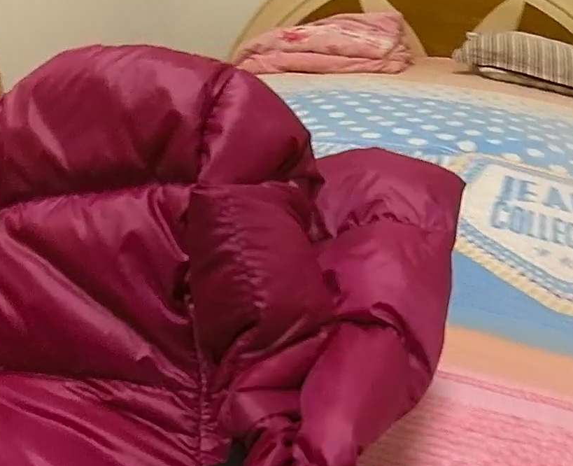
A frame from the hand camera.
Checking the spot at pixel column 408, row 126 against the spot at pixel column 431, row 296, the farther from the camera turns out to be the spot at pixel column 408, row 126.
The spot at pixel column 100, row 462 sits 114 millimetres from the camera.
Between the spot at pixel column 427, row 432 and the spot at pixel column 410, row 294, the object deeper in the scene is the spot at pixel column 427, row 432.
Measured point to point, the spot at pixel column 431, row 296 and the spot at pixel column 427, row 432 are 105 millimetres apart.
